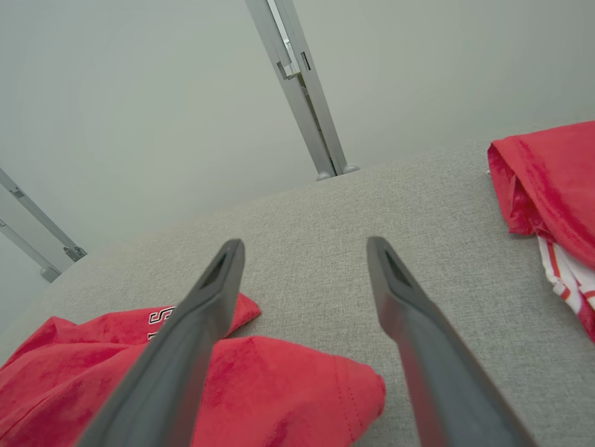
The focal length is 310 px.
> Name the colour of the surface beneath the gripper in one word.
Grey
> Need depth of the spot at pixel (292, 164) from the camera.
76.6 cm
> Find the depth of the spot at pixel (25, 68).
72.6 cm
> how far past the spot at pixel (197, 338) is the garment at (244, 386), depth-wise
10.6 cm
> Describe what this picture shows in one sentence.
Two grey gripper fingers reach over a grey textured surface with pieces of red fabric on the left and right, and metal posts stand against a pale wall behind.
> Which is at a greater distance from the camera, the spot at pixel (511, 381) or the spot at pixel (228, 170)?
the spot at pixel (228, 170)
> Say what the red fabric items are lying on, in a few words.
a grey textured surface
